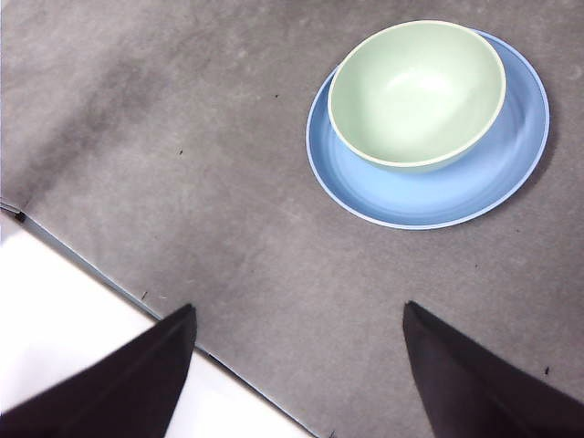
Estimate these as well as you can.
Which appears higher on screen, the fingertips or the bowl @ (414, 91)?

the bowl @ (414, 91)

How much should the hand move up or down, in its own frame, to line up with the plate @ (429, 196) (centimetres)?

3.9 centimetres down

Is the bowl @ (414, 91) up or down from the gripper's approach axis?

up

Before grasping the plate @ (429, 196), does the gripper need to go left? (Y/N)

N

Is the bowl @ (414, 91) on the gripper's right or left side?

right

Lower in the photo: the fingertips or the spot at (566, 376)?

the spot at (566, 376)

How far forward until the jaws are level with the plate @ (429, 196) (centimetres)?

23.1 centimetres

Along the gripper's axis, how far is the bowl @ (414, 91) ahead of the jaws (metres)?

0.299 metres

